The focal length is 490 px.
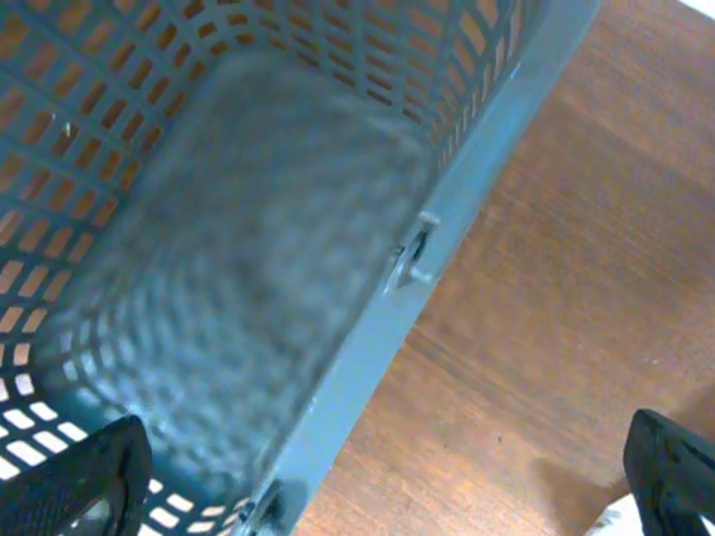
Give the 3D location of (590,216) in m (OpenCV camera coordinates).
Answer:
(0.214, -0.047, 0.428)

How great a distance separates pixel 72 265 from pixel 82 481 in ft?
1.292

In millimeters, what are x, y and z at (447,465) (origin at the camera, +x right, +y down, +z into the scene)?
(79, 172, 415)

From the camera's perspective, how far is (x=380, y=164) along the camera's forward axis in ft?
1.367

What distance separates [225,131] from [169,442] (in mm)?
272

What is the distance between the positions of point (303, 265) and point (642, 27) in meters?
0.396

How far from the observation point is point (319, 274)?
1.360 feet

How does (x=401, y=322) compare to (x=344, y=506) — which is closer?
(x=401, y=322)

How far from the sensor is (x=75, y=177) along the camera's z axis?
1.248 feet

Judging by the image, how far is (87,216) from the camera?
40.8cm

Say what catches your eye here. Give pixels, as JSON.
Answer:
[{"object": "grey mesh basket", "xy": [212, 255]}]

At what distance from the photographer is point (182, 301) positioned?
426mm

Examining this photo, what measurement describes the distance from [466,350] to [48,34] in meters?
0.372

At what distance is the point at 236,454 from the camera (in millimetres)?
408

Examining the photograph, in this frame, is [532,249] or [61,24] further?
[532,249]

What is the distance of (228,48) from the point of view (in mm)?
437

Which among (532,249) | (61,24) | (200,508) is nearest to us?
(61,24)

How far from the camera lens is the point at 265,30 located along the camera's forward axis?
16.25 inches
